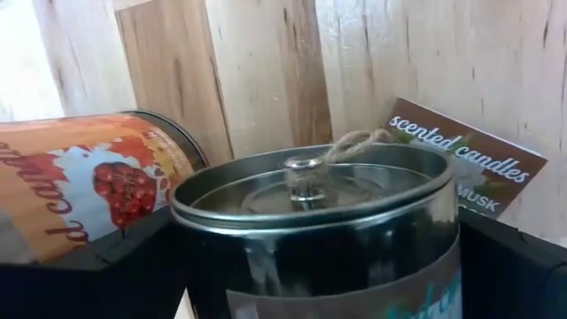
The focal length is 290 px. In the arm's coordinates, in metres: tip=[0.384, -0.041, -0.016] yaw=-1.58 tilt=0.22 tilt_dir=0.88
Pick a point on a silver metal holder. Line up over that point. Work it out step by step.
Silver metal holder: at (319, 222)
Spot straight below the gripper: (312, 212)
Offset right in the picture ≈ 0.006 m
Offset up in the picture ≈ 0.017 m (as if seen from straight overhead; perspective puts the point's pixel below the landing spot)
Picture right, in the arm's axes = (cos(yaw), sin(yaw)) = (cos(-1.58), sin(-1.58)) = (-0.009, -1.000)
Picture up, in the arm's axes = (-sin(yaw), cos(yaw)) = (1.000, -0.009)
Move = offset right * picture right + offset up * picture up = 0.006 * (-0.009, -1.000) + 0.017 * (1.000, -0.009) = (0.017, -0.006) m
Goal = tip + move = (0.384, -0.041) + (0.017, -0.006) = (0.401, -0.047) m
Distance to move = sqrt(0.017^2 + (-0.006)^2) = 0.018 m
Lined up before the move (within 0.02 m)? 0.018 < 0.02, so yes
